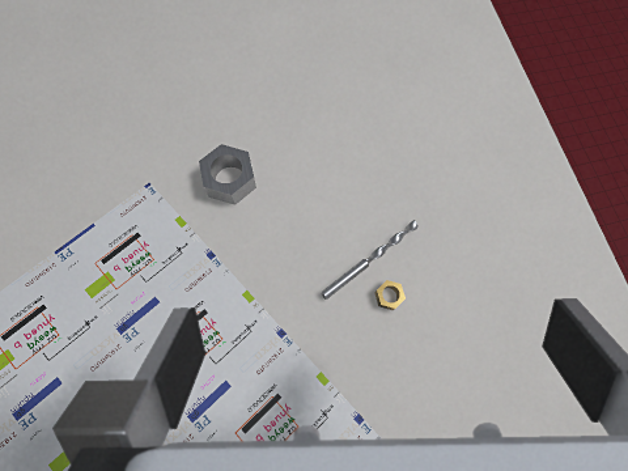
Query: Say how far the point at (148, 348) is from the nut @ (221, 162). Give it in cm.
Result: About 12.4cm
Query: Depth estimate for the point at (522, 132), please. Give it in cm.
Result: About 29.9cm
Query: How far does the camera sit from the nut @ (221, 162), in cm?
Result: About 27.2cm
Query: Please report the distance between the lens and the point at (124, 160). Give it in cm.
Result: About 27.9cm
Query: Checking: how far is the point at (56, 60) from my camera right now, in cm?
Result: About 30.1cm
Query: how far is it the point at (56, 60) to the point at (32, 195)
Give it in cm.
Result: About 10.7cm
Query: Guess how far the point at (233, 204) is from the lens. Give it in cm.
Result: About 27.2cm
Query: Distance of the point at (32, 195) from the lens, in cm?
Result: About 26.9cm
